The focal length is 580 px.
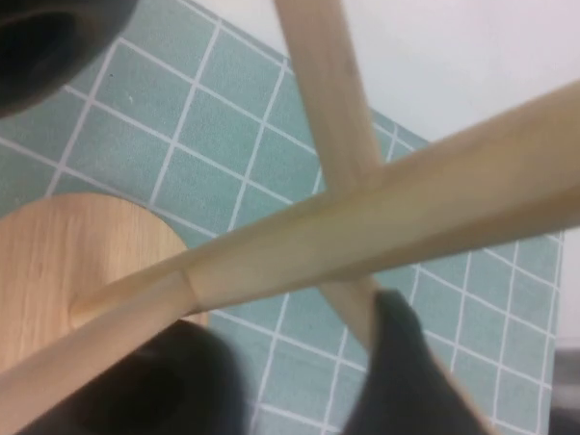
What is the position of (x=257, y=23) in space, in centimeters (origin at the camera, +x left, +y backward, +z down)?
(2.1, -38.9, -12.9)

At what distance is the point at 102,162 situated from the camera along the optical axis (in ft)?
1.036

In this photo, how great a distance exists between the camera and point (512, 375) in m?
0.449

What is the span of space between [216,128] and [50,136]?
0.099 metres

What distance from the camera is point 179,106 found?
351 millimetres

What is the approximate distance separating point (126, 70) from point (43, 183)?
0.279 ft

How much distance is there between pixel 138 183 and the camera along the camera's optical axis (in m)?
0.323

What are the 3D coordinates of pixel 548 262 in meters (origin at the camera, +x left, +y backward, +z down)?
(-0.223, -0.508, 0.039)

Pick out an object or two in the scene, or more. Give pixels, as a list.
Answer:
- crossing wooden pegs (385, 217)

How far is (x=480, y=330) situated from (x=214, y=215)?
229mm

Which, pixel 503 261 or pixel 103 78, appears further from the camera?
pixel 503 261

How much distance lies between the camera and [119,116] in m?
0.328

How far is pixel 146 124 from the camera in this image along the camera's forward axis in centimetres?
33.6

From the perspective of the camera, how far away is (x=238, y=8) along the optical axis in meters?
0.384

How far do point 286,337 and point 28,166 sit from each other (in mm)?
173

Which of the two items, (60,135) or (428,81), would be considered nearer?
(60,135)

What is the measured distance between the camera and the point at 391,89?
45.1 cm
